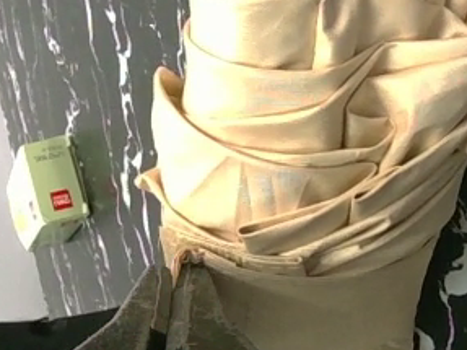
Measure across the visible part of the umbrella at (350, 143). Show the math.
Physical size ~ 6.4 cm
Opposite edges: (154, 84), (459, 177)
Size in the image = sqrt((459 - 154)**2 + (177 - 84)**2) = 319 px
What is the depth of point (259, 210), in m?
0.135
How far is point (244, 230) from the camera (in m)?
0.136
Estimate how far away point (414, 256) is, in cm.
15.4
